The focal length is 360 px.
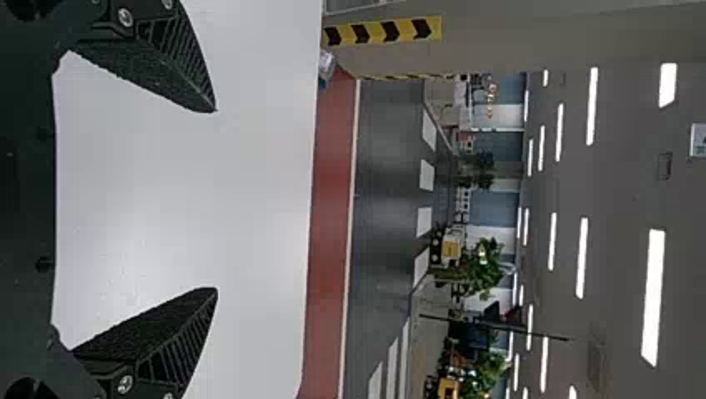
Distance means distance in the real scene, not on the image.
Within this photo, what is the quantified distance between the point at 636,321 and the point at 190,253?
4.888m

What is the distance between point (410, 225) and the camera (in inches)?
243.53

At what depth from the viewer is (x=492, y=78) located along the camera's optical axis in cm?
1112.7

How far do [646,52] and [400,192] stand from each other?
3.327 meters

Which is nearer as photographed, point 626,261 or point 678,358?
point 678,358

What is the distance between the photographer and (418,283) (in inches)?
294.07

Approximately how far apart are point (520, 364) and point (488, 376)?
988mm

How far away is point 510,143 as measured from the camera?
11.765 metres

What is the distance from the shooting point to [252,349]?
0.468 metres

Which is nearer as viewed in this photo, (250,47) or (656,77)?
(250,47)

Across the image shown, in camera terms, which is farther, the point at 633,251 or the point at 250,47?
the point at 633,251

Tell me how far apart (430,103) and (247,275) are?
736.1 centimetres

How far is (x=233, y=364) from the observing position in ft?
1.418

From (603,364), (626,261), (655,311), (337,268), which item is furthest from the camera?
(603,364)

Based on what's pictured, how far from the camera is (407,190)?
569.4 centimetres

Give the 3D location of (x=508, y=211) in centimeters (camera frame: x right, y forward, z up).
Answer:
(500.3, 1200.3, -46.6)

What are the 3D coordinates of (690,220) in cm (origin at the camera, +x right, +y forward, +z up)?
(275.6, 297.7, -18.6)

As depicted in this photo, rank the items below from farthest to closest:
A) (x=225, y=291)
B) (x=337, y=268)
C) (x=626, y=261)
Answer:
(x=626, y=261) > (x=337, y=268) > (x=225, y=291)

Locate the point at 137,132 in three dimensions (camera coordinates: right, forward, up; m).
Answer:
(-0.181, 0.294, 0.054)

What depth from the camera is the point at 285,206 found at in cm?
52.7

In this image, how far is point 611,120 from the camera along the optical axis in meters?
5.033

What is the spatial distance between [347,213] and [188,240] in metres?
2.846

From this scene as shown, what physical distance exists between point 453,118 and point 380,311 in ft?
20.564
